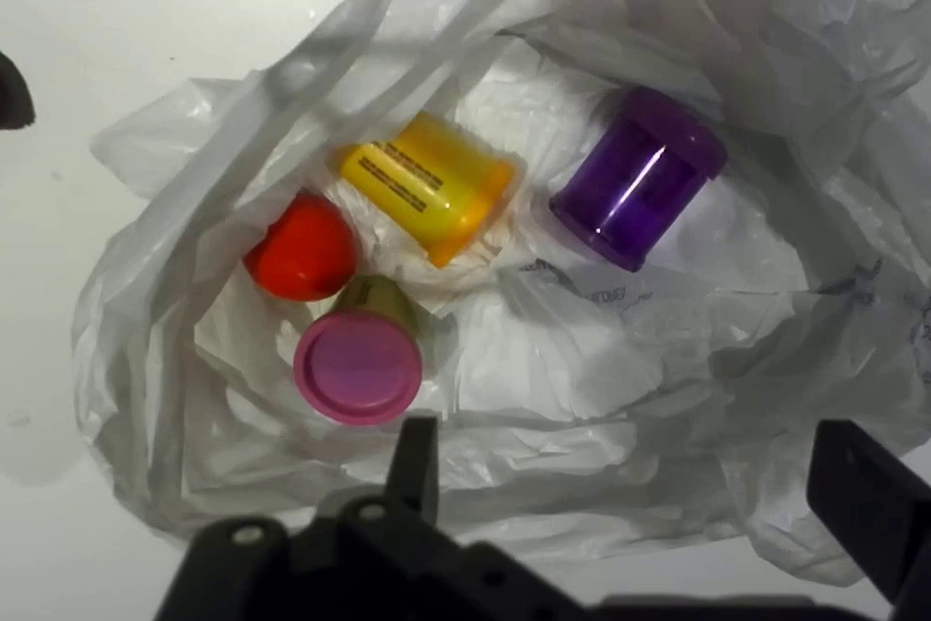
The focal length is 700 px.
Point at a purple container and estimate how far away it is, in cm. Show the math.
Position in the image: (659, 155)
Edge pixels: (587, 244), (689, 113)
Span in the image = √((689 - 587)² + (244 - 113)²) = 166 px
True span ≈ 5.9 cm
Distance from the camera = focal length × true span / span in the image = 700 × 5.9 / 166 = 24.9 cm
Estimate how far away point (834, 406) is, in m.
0.296
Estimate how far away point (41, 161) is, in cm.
28.9
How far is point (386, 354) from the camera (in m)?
0.277
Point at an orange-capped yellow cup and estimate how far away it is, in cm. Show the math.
Position in the image: (435, 182)
Edge pixels: (395, 139), (486, 226)
Span in the image = √((486 - 395)² + (226 - 139)²) = 126 px
True span ≈ 4.5 cm
Distance from the camera = focal length × true span / span in the image = 700 × 4.5 / 126 = 25.0 cm
